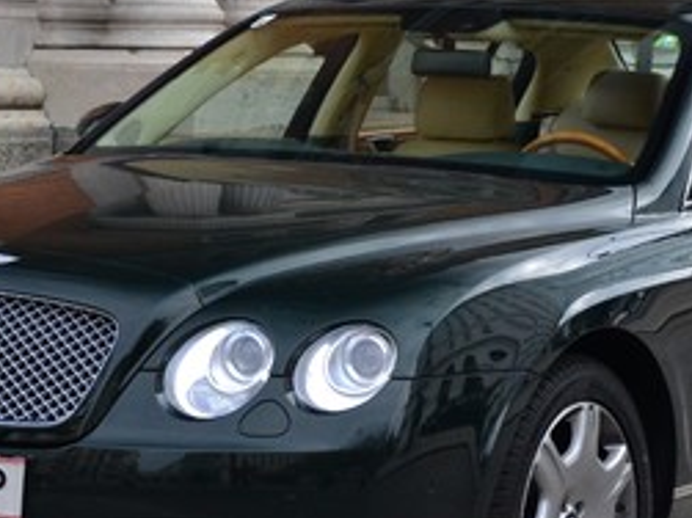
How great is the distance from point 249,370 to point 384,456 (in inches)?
12.5

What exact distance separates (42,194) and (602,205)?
4.19 feet

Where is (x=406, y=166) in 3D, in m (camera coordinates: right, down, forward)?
(0.15, -0.22, 6.53)

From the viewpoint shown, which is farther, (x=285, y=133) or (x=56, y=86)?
(x=56, y=86)

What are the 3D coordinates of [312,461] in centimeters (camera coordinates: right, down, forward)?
(-6, 39, 521)

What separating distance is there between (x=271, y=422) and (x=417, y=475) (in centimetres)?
31

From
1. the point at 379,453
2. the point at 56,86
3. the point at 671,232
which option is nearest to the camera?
the point at 379,453

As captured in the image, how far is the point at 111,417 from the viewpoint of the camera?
5.28 metres

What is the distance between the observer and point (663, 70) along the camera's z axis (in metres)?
6.71

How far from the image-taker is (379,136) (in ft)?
22.3

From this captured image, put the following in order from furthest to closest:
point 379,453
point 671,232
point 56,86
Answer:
point 56,86 → point 671,232 → point 379,453

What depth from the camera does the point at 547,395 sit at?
5.60 m

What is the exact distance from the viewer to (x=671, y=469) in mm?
6173

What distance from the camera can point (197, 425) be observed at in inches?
206

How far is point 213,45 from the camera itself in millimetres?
7508

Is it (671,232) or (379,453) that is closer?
(379,453)

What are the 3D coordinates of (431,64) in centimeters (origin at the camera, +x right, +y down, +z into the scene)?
(22, -49, 687)

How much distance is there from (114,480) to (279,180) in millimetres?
1300

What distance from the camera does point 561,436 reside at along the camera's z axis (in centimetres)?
573

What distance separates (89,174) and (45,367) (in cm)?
125

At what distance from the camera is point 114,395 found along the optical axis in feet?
17.4

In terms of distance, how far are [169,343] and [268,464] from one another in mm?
318

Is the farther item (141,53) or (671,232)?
(141,53)
